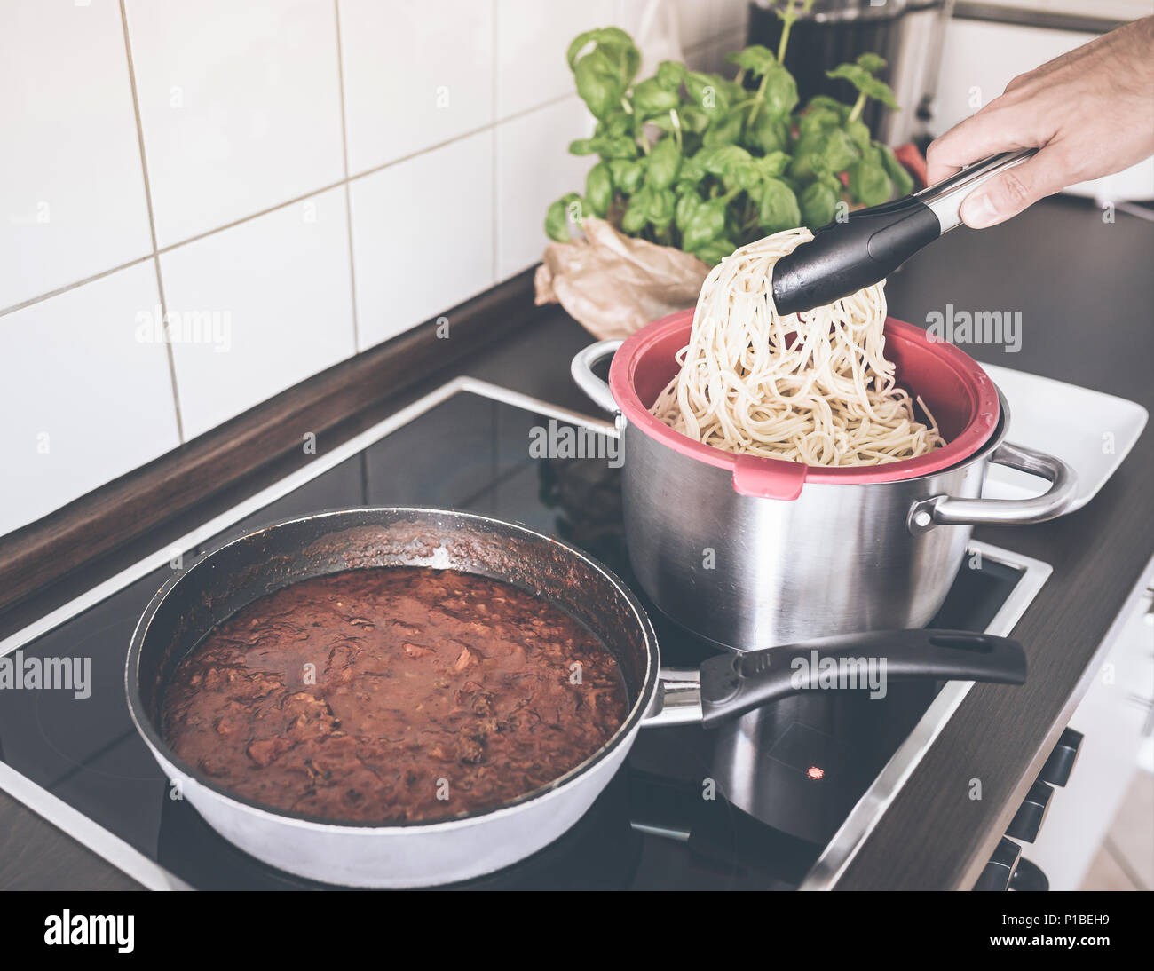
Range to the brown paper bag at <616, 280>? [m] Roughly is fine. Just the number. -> 1.30
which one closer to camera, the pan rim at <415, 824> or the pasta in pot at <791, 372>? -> pan rim
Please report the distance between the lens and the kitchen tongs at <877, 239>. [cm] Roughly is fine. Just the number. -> 97
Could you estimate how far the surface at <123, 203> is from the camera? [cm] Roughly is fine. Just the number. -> 102
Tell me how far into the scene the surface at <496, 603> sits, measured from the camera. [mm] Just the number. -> 1005
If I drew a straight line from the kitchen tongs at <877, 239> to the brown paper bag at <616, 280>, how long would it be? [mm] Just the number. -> 361
